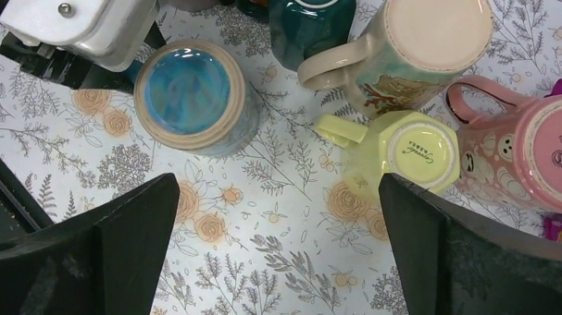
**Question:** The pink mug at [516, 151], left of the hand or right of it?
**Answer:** Right.

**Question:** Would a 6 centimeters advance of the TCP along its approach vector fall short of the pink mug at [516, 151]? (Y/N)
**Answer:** Y.

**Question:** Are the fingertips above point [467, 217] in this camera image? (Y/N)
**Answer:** Y.

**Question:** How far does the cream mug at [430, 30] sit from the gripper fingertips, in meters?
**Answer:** 0.162 meters.

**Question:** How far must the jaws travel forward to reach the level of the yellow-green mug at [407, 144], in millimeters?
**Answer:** 81 millimeters.

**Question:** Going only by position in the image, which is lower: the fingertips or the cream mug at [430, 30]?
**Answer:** The fingertips.

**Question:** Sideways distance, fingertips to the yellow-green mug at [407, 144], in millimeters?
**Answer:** Right: 93 millimeters.

